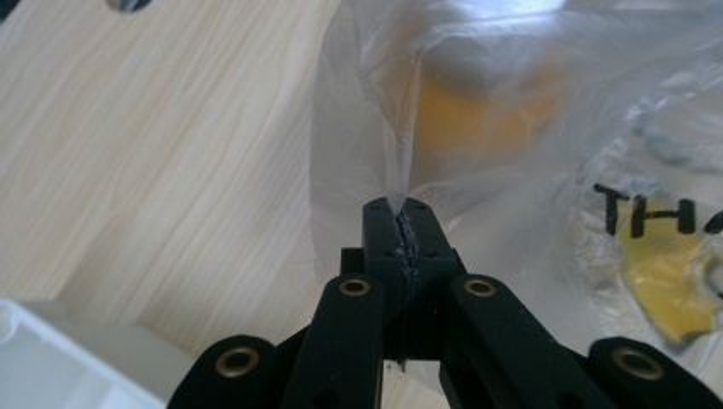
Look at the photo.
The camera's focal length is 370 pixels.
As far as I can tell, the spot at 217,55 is 28.0 centimeters from the camera.
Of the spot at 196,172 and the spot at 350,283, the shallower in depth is the spot at 350,283.
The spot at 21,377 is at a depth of 19.4 centimeters.
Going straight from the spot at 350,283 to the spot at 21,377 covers 22.6 centimeters.
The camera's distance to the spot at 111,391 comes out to 23.2 centimeters.
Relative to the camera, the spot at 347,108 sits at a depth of 25.7 centimeters.
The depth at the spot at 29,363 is 19.5 centimeters.
